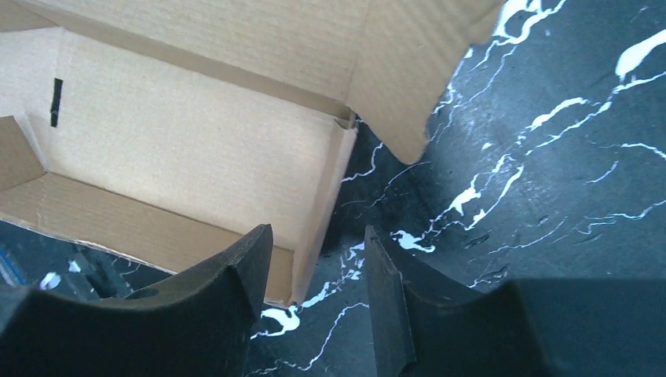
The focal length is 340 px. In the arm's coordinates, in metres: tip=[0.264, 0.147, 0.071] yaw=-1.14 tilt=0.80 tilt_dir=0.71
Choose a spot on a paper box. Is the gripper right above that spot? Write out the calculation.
Paper box: pixel (179, 101)
Spot straight below the gripper: (345, 210)
Gap right in the picture: about -0.089 m
Gap up in the picture: about 0.064 m
Picture right, in the arm's axes = (cos(yaw), sin(yaw)) = (cos(-1.14), sin(-1.14)) = (0.418, -0.909)
Picture up, in the arm's axes = (-sin(yaw), cos(yaw)) = (0.909, 0.418)
Move = gap right * picture right + gap up * picture up = -0.089 * (0.418, -0.909) + 0.064 * (0.909, 0.418) = (0.021, 0.108) m
New position = tip + move = (0.264, 0.147) + (0.021, 0.108) = (0.285, 0.255) m
Length of the move = sqrt(0.021^2 + 0.108^2) = 0.110 m
Lined up (within 0.02 m)? 0.110 >= 0.02, so no
